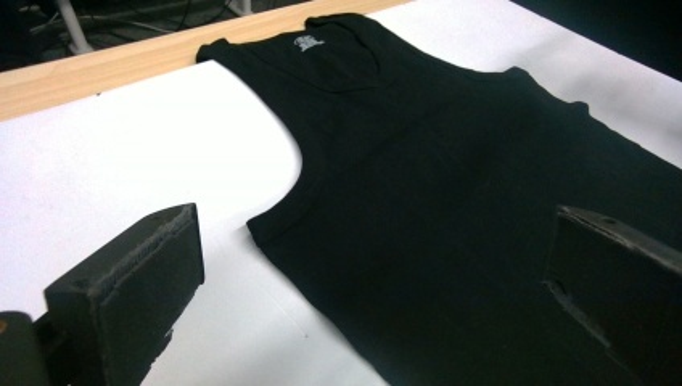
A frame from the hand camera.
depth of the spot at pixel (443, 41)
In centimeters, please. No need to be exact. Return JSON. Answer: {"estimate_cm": 44}
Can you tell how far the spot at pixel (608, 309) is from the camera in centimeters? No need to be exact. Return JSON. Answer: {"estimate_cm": 7}
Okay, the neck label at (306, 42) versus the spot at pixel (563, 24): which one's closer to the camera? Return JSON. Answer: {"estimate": "neck label at (306, 42)"}
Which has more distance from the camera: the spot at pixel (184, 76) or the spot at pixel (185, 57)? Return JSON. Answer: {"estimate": "spot at pixel (185, 57)"}
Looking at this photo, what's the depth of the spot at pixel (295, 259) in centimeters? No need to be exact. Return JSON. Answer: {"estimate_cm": 21}
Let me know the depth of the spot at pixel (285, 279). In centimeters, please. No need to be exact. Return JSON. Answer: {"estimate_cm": 21}
